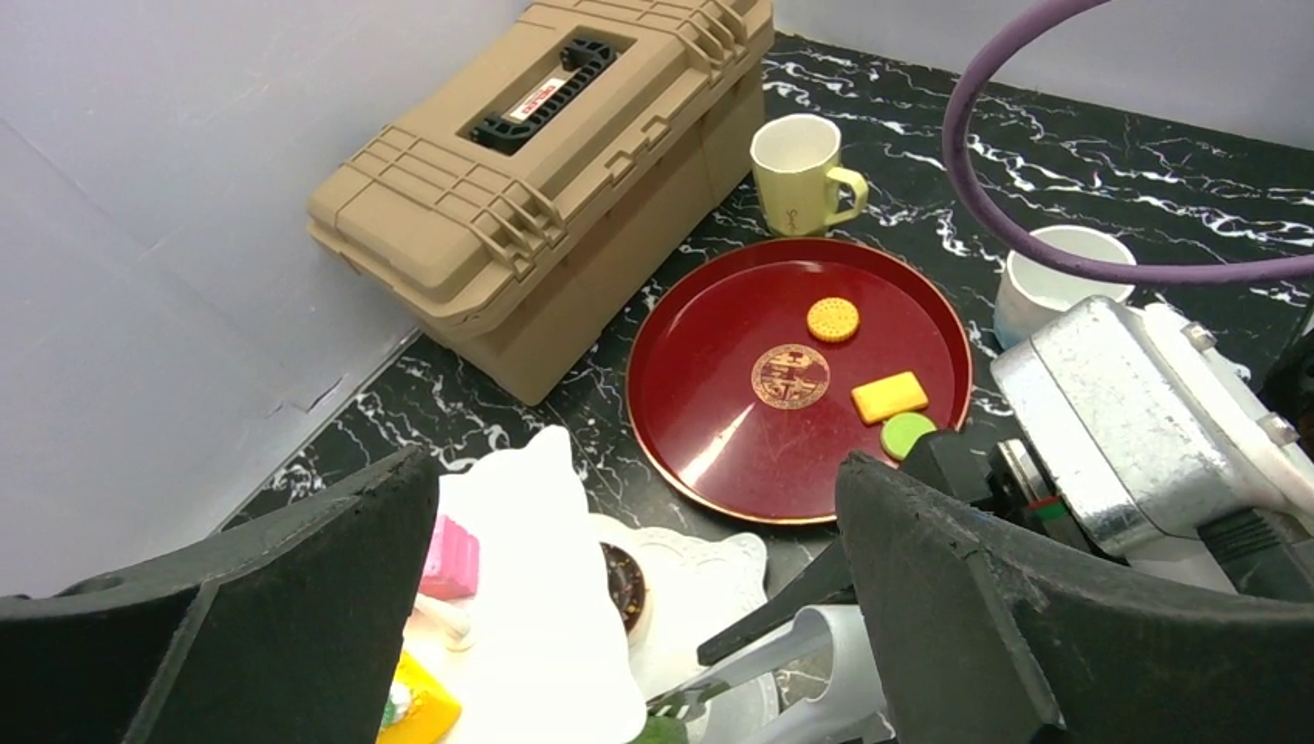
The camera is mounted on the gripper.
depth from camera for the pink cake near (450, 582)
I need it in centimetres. 29.3 centimetres
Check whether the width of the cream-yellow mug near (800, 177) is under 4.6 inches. yes
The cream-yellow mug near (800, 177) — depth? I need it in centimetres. 61.0 centimetres
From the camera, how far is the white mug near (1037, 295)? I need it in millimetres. 518 millimetres
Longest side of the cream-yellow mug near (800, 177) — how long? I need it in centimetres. 11.7 centimetres
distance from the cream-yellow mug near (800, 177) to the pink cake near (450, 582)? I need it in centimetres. 47.5 centimetres
